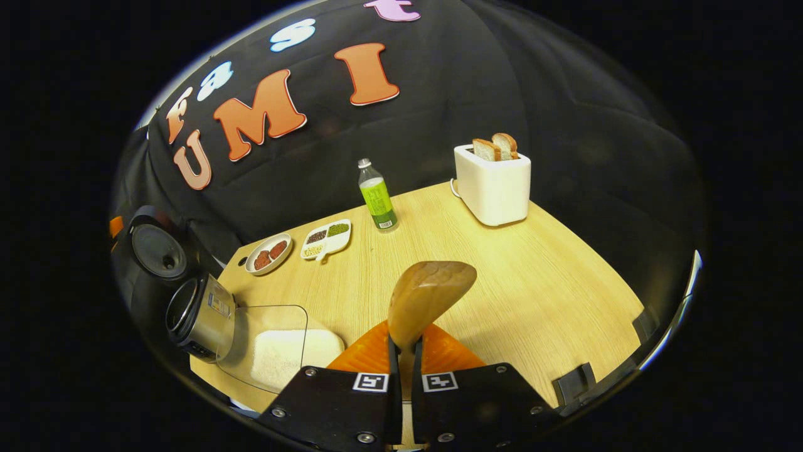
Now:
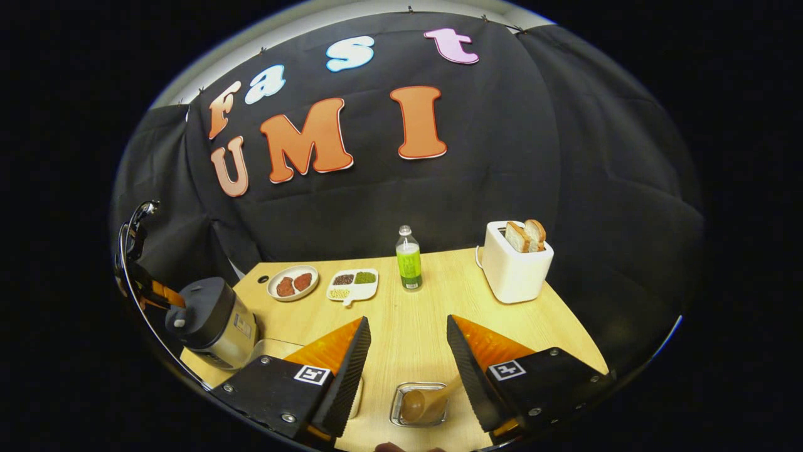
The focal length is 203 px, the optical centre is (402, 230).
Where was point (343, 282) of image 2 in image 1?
[316, 239]
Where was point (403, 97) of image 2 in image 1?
[347, 55]
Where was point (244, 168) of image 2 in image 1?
[205, 158]
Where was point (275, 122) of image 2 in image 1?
[227, 106]
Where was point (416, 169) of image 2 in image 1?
[371, 114]
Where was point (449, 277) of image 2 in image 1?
[426, 211]
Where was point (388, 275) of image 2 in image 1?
[362, 222]
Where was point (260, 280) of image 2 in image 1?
[240, 263]
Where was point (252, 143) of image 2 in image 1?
[208, 132]
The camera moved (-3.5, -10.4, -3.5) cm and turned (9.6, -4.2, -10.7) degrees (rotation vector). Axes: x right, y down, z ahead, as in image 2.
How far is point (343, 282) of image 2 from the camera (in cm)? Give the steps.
Match in image 1: (316, 239)
Lens distortion: too large to triangulate
Depth by eye: about 61.4 cm
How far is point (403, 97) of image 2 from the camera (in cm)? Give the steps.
Match in image 1: (347, 55)
Lens distortion: too large to triangulate
Depth by eye: about 54.1 cm
